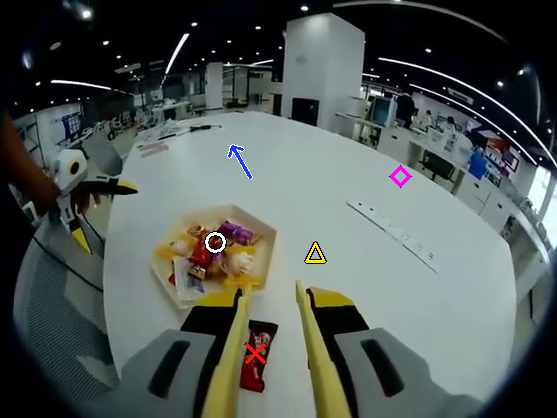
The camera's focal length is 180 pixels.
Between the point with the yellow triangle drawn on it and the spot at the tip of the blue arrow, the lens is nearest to the point with the yellow triangle drawn on it.
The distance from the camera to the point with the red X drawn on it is 170mm.
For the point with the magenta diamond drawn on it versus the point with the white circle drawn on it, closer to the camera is the point with the white circle drawn on it.
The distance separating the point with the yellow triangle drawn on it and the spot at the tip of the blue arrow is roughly 616mm.
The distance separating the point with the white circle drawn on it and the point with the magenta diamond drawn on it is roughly 746mm.
